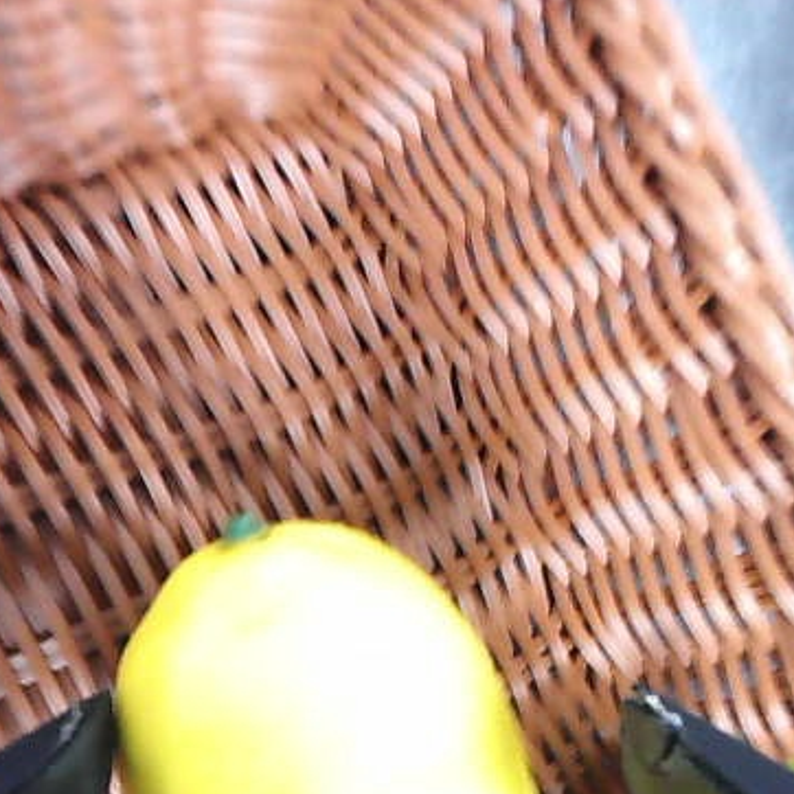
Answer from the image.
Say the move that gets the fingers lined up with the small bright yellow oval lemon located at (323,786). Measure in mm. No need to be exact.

Go 6 millimetres left and 1 millimetre down.

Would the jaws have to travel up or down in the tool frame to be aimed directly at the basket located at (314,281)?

It's up in the gripper's frame.

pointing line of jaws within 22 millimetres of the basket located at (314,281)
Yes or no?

no

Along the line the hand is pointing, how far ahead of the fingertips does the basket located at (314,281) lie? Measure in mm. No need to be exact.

Roughly 73 millimetres ahead of the tips.

